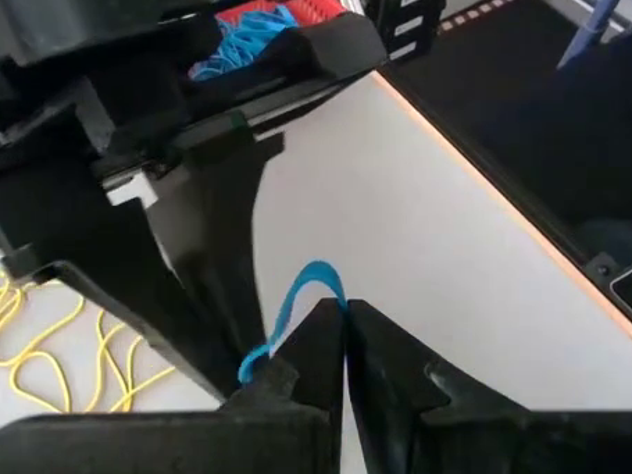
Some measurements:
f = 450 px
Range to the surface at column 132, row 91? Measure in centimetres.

10.4cm

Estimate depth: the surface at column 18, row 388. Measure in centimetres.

27.8cm

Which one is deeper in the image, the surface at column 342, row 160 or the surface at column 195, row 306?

The surface at column 342, row 160

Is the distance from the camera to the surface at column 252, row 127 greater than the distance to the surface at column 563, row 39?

No

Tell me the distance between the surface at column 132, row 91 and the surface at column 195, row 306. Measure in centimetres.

6.1cm

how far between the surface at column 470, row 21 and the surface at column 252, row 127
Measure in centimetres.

189.3cm

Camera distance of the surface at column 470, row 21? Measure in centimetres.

174.4cm

